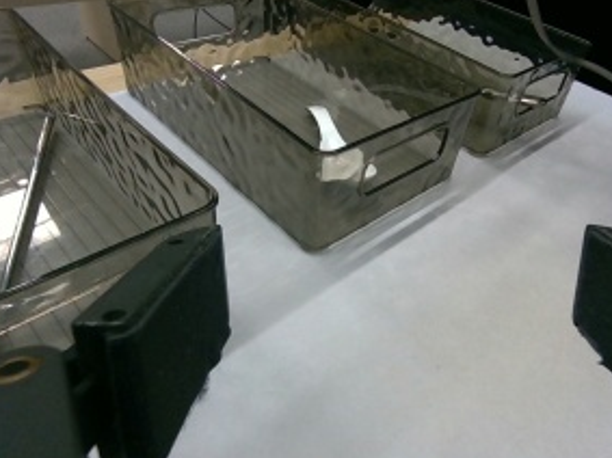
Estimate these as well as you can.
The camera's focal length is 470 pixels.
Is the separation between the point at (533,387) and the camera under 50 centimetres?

Yes

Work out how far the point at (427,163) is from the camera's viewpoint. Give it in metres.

0.323 metres

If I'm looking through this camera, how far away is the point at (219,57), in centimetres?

47.2 centimetres

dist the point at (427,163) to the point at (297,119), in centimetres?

13.9 centimetres

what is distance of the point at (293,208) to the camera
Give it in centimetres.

28.8 centimetres

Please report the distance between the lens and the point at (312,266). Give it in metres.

0.289 metres

